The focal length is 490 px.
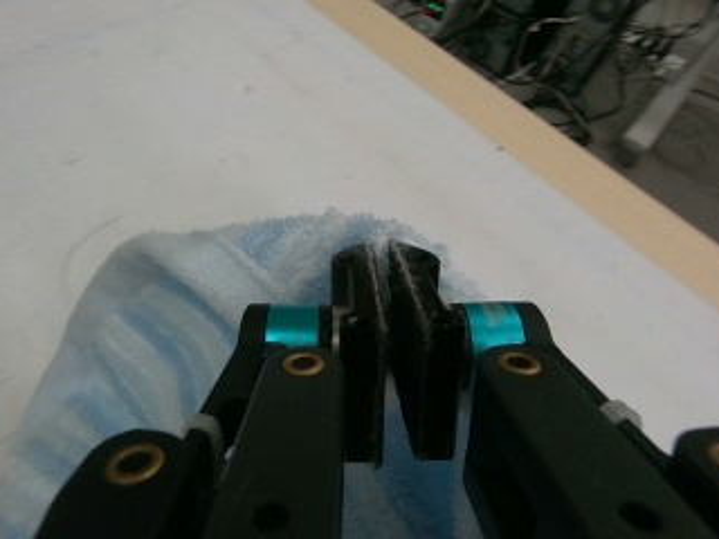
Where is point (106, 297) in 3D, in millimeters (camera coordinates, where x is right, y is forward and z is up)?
(-97, 182, -11)

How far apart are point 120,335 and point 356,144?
156 millimetres

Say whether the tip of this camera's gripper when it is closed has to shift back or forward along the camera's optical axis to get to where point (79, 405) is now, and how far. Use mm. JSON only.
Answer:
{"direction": "forward", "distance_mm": 46}

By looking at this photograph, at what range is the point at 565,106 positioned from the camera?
1.433m

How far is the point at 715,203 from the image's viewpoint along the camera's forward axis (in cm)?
134.3

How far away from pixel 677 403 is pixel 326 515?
0.728 ft

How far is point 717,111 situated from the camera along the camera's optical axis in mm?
1616

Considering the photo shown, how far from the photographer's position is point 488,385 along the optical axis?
0.216 feet

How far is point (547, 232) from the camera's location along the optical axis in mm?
258

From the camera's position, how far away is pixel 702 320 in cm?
24.5

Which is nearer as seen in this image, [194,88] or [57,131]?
[57,131]

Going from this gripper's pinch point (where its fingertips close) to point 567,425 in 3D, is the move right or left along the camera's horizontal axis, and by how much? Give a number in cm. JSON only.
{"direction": "right", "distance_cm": 2.2}

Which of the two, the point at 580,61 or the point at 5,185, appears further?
the point at 580,61

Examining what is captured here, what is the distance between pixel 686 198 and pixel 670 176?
0.079 m

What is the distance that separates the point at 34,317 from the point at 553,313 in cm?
21.8

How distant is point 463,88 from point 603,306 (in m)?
0.164

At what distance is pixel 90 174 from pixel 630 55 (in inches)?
73.90

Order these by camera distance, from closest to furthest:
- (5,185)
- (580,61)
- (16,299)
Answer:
(16,299) → (5,185) → (580,61)

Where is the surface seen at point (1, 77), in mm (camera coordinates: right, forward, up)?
(-187, 241, 100)

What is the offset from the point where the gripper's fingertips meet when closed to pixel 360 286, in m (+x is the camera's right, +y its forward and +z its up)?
(-0.002, -0.018, 0.003)

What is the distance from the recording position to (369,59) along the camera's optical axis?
314 mm

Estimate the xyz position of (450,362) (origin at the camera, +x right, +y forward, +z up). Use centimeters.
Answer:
(1.4, 7.9, -1.5)

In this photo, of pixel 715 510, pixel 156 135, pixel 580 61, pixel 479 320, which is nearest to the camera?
pixel 715 510

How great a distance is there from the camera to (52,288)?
0.185 metres

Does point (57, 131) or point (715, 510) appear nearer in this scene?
point (715, 510)

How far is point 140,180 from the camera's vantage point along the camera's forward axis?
0.733 feet

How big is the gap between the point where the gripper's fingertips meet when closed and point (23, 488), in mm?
120
